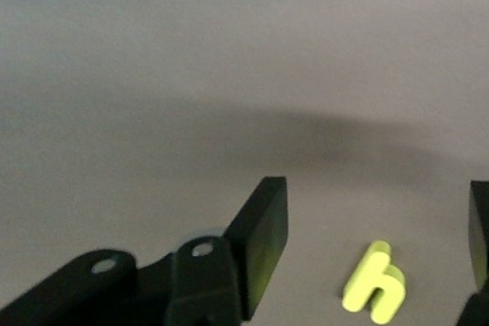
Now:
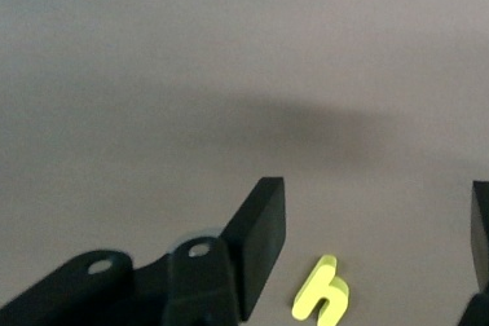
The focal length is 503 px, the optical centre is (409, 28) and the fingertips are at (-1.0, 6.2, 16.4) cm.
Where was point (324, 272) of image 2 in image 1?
[376, 260]
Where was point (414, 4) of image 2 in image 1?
out of view
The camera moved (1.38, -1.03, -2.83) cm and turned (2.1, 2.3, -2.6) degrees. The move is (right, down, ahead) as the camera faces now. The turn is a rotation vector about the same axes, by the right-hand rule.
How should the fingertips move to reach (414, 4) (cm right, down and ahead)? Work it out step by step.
Match in image 1: out of view, so can't triangulate
Depth ≈ 22.9 cm
Right of the camera = (x - centre x) × depth / focal length = (414 - 409) × 22.9 / 503 = 0.2 cm
Down from the camera = (y - centre y) × depth / focal length = (4 - 28) × 22.9 / 503 = -1.1 cm
From the fingertips = (right, down, depth) - fingertips = (0.2, -1.1, 22.9) - (-1.0, 6.2, 16.4) = (1.2, -7.3, 6.5) cm
Between the fingers? no
